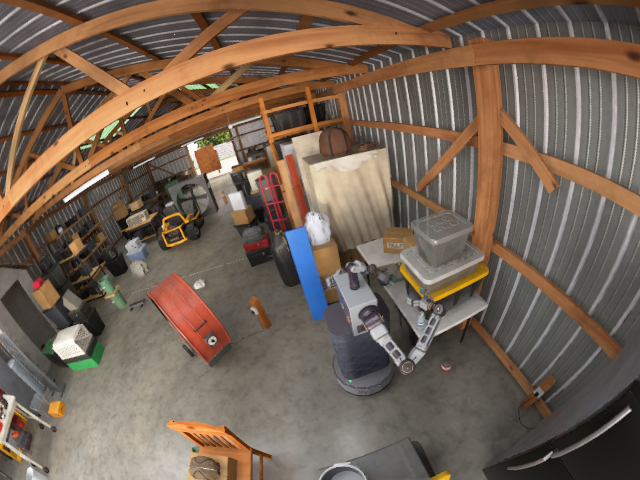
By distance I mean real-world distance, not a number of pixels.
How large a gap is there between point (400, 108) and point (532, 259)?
7.201ft

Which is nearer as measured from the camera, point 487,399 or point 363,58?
point 487,399

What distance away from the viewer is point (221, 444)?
1269mm

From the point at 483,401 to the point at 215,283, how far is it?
14.046ft

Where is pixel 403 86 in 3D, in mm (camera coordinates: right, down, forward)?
(949, -1744, 2267)

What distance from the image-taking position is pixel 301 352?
2556 mm

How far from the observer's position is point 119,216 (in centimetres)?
724.4

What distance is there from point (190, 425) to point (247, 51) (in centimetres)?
241.7

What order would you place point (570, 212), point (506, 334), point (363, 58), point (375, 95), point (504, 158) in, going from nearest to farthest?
1. point (570, 212)
2. point (504, 158)
3. point (506, 334)
4. point (363, 58)
5. point (375, 95)

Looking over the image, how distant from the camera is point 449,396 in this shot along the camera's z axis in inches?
66.99

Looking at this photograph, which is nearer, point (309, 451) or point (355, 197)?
point (309, 451)

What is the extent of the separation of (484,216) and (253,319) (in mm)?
2981

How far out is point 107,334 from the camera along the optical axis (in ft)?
10.509

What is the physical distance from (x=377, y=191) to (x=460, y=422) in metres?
2.811

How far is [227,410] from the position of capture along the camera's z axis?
1.998 meters

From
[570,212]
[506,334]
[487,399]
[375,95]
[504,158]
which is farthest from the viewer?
[375,95]

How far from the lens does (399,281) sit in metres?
2.220

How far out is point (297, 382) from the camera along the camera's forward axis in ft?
7.302

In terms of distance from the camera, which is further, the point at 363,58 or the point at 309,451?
the point at 363,58

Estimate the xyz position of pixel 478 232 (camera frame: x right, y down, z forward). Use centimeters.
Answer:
(130.6, -6.2, 170.9)

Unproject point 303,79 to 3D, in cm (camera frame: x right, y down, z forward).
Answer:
(-21.5, -209.6, 269.2)

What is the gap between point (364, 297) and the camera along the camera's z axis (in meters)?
1.462

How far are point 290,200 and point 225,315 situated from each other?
2013mm
